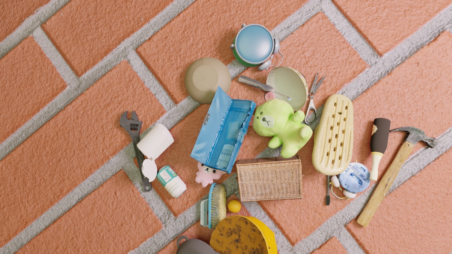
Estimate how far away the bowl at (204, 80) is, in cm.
102.4
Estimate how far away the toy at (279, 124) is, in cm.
95.9
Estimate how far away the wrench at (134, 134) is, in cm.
105.3
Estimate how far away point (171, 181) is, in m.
0.991
